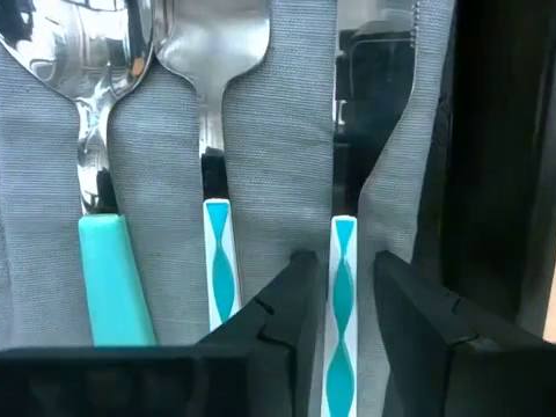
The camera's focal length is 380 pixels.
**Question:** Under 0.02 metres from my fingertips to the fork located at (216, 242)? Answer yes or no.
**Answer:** no

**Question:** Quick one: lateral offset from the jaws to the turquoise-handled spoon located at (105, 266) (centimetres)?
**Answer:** 6.7 centimetres left

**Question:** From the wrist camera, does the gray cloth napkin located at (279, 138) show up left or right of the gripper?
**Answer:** left

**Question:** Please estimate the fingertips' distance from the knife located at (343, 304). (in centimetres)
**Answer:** 1.0 centimetres

